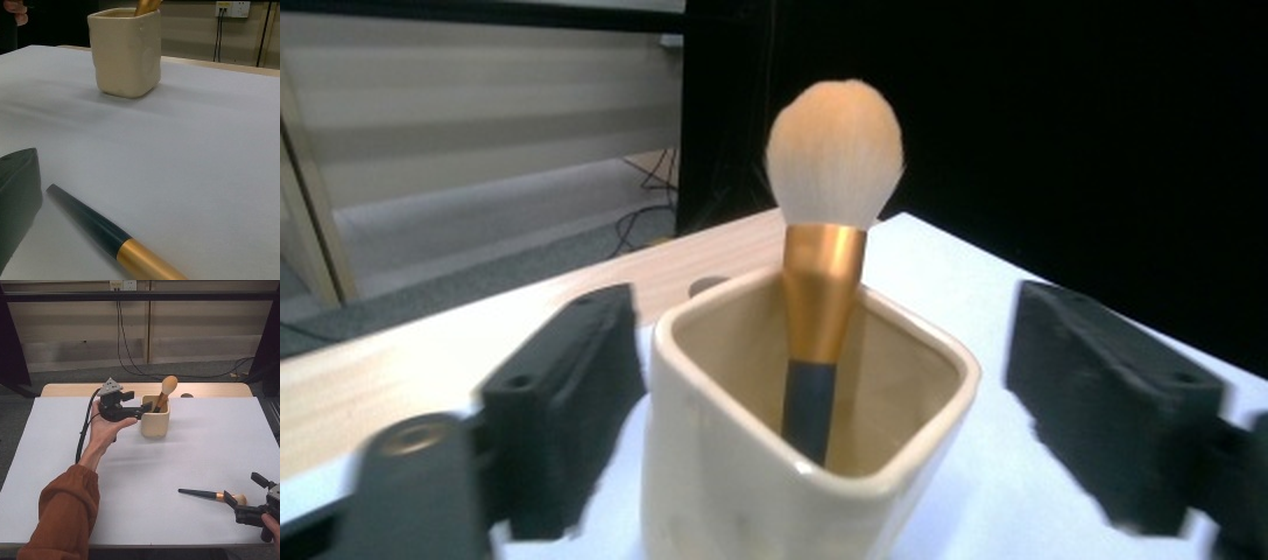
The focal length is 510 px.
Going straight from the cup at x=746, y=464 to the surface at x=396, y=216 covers 1.634 meters.
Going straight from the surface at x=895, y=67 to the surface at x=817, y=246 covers 1.008 meters.
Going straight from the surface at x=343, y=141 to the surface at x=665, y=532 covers 1.273 meters.
